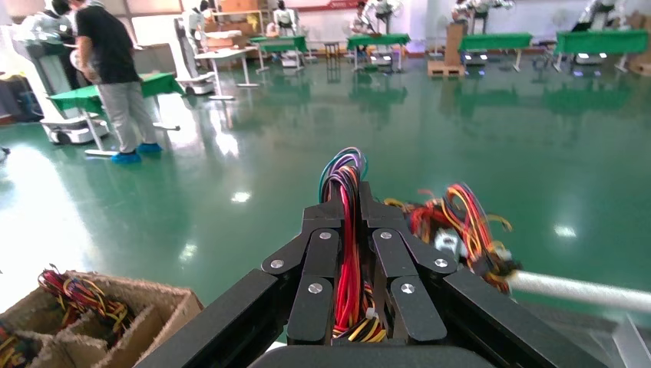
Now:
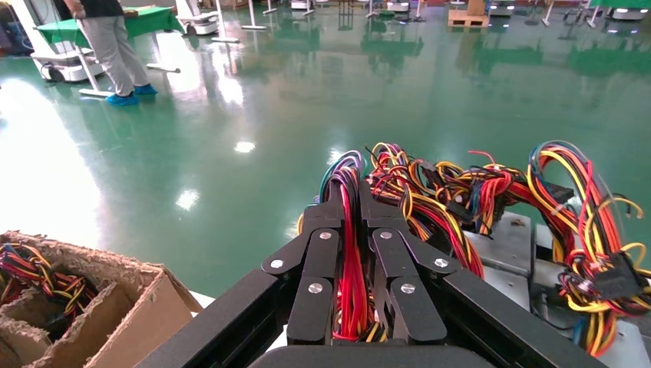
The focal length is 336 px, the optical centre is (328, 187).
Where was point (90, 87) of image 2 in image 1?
[96, 147]
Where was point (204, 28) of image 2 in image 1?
[202, 88]
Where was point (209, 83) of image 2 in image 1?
[206, 139]
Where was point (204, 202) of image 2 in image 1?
[203, 251]
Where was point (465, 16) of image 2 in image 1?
[443, 66]
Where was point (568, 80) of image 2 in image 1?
[541, 120]
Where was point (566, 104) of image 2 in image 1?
[541, 141]
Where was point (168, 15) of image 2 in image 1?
[170, 79]
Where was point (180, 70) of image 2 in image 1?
[180, 128]
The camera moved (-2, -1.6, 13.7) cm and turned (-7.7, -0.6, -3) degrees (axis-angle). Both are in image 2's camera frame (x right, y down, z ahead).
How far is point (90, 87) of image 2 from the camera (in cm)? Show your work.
Match in image 1: (96, 147)
Lens distortion: small
Without the rotation = (96, 147) rotated by (7.7, 0.6, 3) degrees = (98, 88)
Disparity in x = 98 - 90 = 8 px, too small to triangulate
Depth by eye ≈ 364.1 cm
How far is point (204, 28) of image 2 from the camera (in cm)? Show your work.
Match in image 1: (202, 88)
Lens distortion: small
Without the rotation = (202, 88) rotated by (7.7, 0.6, 3) degrees = (206, 30)
Disparity in x = 206 - 204 = 2 px, too small to triangulate
Depth by eye ≈ 581.2 cm
